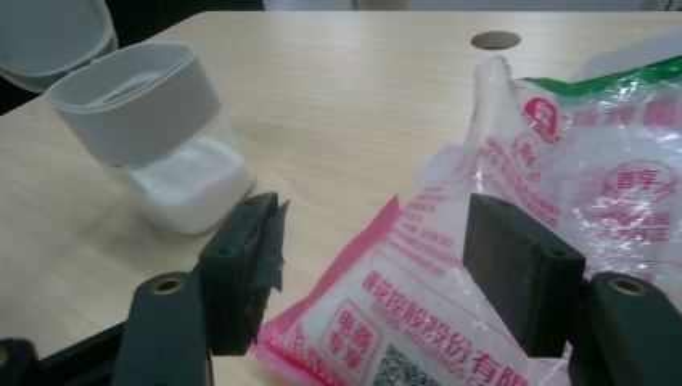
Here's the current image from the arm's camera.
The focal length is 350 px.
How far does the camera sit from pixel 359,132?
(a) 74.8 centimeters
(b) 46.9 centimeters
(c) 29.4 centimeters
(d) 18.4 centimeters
(c)

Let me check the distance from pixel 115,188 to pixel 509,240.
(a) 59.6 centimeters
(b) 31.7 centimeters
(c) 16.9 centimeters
(b)

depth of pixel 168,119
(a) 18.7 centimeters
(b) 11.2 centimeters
(a)

